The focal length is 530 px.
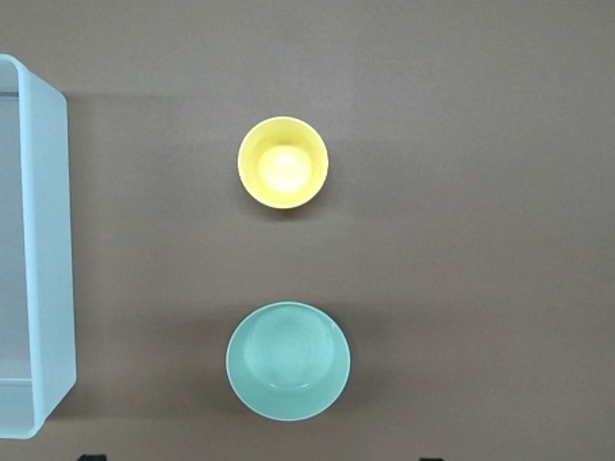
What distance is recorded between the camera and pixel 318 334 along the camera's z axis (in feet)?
1.774

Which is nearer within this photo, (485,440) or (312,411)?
(312,411)

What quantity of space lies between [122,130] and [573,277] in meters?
0.483

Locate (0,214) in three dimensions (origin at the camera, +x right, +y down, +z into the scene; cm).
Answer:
(-30.8, -1.6, 52.1)

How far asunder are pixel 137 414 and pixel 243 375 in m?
0.127

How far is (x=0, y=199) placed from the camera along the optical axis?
51.9cm

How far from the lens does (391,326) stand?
543 mm

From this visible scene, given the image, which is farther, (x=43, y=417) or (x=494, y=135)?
(x=494, y=135)

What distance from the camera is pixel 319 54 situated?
1.705ft

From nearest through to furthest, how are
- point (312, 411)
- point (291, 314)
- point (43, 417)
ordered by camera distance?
point (43, 417) < point (312, 411) < point (291, 314)

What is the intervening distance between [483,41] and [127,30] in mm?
344

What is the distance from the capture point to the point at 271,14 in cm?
51.6

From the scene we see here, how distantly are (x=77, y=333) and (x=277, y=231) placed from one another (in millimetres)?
234

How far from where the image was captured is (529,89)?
527 millimetres

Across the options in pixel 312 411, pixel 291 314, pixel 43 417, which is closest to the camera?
pixel 43 417

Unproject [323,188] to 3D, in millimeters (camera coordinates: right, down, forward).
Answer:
(16, -41, 529)

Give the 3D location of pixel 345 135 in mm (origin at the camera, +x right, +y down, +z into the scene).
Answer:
(37, -93, 526)

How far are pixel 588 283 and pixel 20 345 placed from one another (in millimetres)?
596

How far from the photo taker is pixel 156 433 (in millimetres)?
545

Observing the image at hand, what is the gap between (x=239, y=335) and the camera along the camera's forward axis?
1.734 feet

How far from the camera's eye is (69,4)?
1.671ft

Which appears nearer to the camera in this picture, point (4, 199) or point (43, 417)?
point (43, 417)

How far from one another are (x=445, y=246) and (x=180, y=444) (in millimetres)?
350
